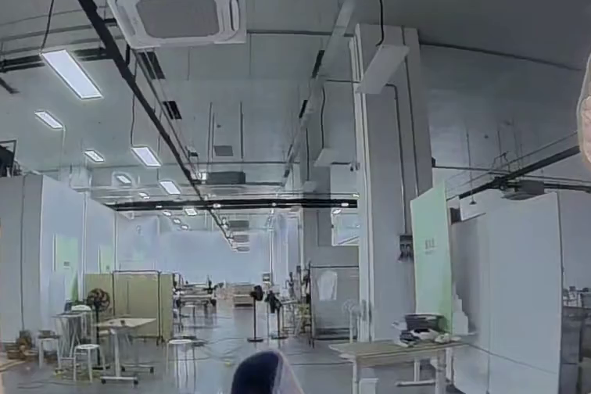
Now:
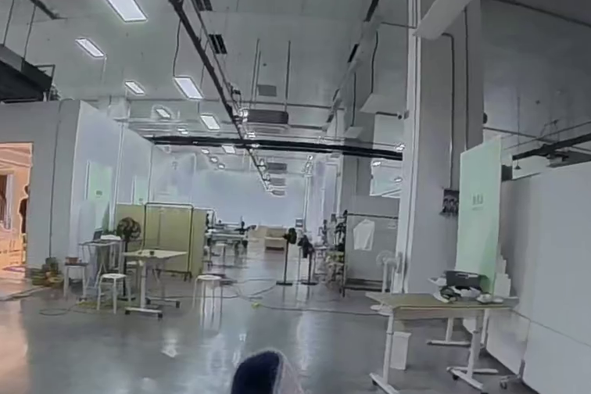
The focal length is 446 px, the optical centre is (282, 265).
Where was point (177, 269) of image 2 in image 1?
[149, 334]
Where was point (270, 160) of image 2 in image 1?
[232, 218]
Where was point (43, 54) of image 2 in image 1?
[4, 130]
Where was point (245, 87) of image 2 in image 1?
[202, 149]
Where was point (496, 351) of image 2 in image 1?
[462, 385]
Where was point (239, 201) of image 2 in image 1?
[205, 260]
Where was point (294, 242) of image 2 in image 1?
[261, 299]
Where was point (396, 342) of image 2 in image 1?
[364, 388]
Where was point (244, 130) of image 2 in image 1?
[203, 191]
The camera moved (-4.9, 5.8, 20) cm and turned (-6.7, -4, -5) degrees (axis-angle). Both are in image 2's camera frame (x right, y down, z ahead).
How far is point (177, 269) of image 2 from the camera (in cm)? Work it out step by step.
In image 1: (149, 334)
Lens distortion: small
Without the rotation = (149, 334) rotated by (6.7, 4, 5) degrees = (180, 270)
Disparity in x = 180 − 177 = 3 px, too small to triangulate
Depth ≈ 650.8 cm
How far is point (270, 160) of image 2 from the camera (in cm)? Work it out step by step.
In image 1: (232, 218)
Lens distortion: small
Without the rotation = (232, 218) rotated by (6.7, 4, 5) degrees = (269, 162)
Disparity in y = 162 − 160 = 2 px, too small to triangulate
Depth ≈ 708.8 cm
